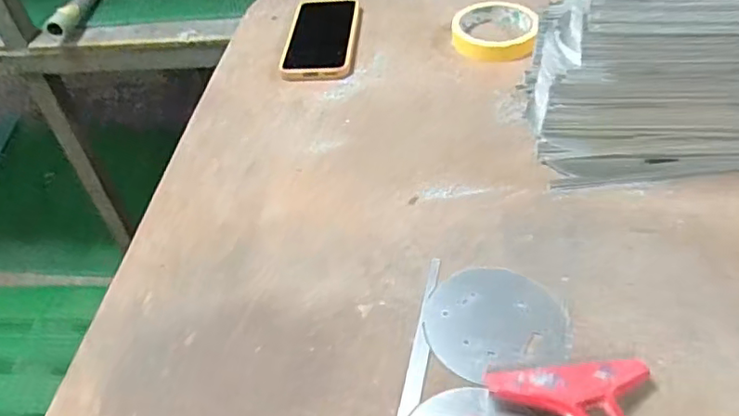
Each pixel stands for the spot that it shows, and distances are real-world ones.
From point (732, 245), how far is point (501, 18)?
362mm

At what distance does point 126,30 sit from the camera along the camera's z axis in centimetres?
90.1

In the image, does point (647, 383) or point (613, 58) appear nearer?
point (647, 383)

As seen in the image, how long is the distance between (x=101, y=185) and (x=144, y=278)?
0.693 meters

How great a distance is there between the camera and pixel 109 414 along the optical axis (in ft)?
1.297

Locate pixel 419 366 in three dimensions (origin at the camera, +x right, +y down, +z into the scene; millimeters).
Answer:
(33, 106, 406)

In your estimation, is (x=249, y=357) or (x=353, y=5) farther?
(x=353, y=5)

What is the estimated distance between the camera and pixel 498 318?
429mm

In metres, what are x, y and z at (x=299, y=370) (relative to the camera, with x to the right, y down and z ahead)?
(-0.048, 0.110, 0.409)

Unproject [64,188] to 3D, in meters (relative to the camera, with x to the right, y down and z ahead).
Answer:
(-0.831, -0.054, 1.607)

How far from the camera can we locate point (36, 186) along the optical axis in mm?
1607

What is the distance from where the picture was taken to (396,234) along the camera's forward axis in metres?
0.487

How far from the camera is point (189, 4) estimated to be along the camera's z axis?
1.044m

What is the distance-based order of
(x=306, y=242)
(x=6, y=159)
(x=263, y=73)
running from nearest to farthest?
(x=306, y=242) < (x=263, y=73) < (x=6, y=159)

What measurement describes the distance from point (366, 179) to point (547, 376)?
0.234 meters

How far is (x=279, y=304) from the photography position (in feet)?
1.475

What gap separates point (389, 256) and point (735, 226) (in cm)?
26.7

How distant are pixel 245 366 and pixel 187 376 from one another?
41mm

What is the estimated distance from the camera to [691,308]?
420mm

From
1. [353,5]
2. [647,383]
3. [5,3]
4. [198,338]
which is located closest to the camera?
[647,383]

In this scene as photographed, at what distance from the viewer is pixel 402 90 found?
0.622 m

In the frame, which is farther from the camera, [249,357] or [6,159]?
[6,159]

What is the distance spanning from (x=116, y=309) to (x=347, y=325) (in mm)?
177
